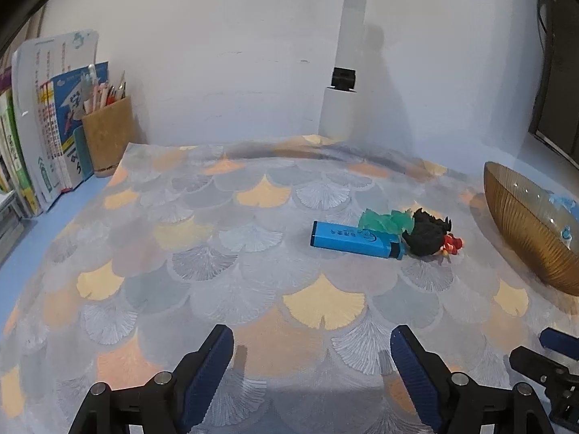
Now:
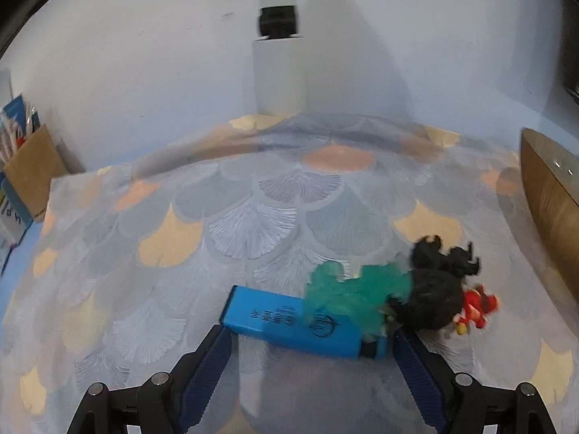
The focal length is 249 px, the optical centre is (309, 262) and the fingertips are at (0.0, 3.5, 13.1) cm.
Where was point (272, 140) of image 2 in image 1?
[329, 153]
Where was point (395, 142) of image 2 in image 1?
[403, 167]
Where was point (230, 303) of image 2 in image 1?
[316, 227]
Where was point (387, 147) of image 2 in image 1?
[397, 170]
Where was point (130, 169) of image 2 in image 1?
[222, 149]
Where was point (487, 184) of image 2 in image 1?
[463, 200]
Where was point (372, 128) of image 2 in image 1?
[390, 156]
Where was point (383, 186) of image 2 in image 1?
[395, 189]
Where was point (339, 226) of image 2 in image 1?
[372, 202]
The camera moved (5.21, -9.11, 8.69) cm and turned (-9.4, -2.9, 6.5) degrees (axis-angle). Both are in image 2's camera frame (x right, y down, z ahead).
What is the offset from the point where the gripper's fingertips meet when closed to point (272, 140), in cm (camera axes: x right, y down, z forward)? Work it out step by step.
Same point in image 1: (329, 153)
Lens distortion: too large to triangulate
Estimated depth ≈ 18.3 cm
Right of the camera ≈ -2.9 cm
Down from the camera ≈ -9.8 cm
Offset = (right, down, depth) - fingertips = (-2.9, -9.8, 18.3) - (0.0, 3.5, 13.1) = (-2.9, -13.3, 5.2) cm
Would the fingertips close on that exact spot? no
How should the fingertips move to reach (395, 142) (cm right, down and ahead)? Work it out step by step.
Same point in image 1: (403, 167)
Lens distortion: too large to triangulate
Estimated depth ≈ 20.0 cm
Right of the camera ≈ 7.9 cm
Down from the camera ≈ -10.9 cm
Offset = (right, down, depth) - fingertips = (7.9, -10.9, 20.0) - (0.0, 3.5, 13.1) = (7.9, -14.4, 6.9) cm
Would the fingertips close on that exact spot? no
